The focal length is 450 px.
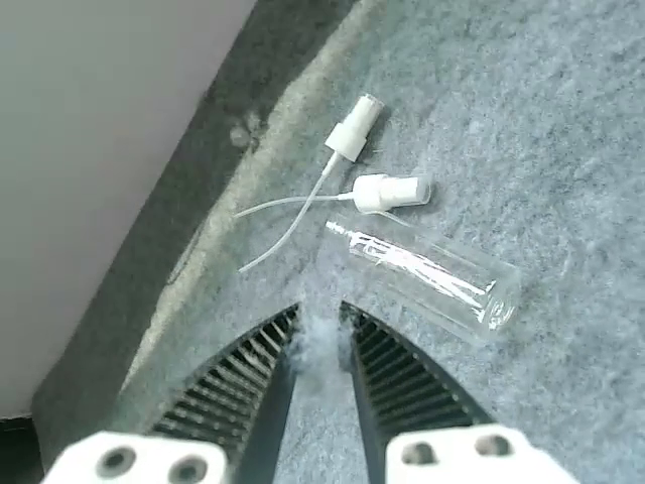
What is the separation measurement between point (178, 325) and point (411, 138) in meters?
0.26

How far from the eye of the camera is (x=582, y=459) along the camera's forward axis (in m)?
0.20

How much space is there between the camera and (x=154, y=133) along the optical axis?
1.402 ft

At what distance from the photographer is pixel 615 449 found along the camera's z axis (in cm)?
19.3

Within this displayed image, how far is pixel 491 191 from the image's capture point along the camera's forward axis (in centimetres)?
24.2

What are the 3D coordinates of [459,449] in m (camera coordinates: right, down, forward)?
(0.023, 0.034, 0.075)

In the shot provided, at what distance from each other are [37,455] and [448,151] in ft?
1.96

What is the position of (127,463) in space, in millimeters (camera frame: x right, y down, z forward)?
(-32, 36, 74)

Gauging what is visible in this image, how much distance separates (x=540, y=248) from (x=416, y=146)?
0.09m

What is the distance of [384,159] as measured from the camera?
287 millimetres

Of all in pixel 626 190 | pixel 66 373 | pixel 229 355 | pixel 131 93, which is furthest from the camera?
pixel 66 373

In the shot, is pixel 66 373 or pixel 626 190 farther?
pixel 66 373

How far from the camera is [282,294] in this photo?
0.33 meters

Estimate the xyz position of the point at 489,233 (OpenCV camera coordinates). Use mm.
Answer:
(88, -4, 239)

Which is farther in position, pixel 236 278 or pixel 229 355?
pixel 236 278

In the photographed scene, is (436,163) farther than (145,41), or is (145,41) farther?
(145,41)

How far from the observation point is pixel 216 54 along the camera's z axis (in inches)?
16.22

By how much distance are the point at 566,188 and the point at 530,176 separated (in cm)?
1.8

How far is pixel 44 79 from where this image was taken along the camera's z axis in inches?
13.74

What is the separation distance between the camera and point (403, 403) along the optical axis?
0.303ft

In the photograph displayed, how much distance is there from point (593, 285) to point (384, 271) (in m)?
0.11

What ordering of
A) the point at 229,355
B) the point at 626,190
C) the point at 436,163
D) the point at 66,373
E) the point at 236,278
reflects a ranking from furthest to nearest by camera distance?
the point at 66,373, the point at 236,278, the point at 436,163, the point at 626,190, the point at 229,355

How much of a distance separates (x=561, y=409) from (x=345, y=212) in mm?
164
